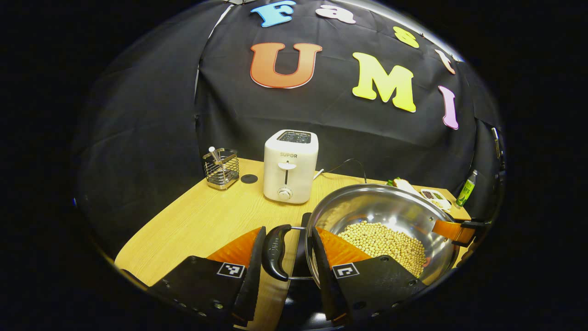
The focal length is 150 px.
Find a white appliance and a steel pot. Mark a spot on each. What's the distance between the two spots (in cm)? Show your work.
White appliance: pixel (291, 153), depth ≈ 28.2 cm
Steel pot: pixel (372, 202), depth ≈ 23.4 cm
Offset in the image plane ≈ 18.3 cm
Depth offset = 28.2 - 23.4 = 4.8 cm
Total distance = √(offset in the image plane² + depth offset²) = √(18.3² + 4.8²) = 18.9 cm
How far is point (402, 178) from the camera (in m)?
0.57
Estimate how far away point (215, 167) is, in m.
0.33
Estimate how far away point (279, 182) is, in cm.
31.3
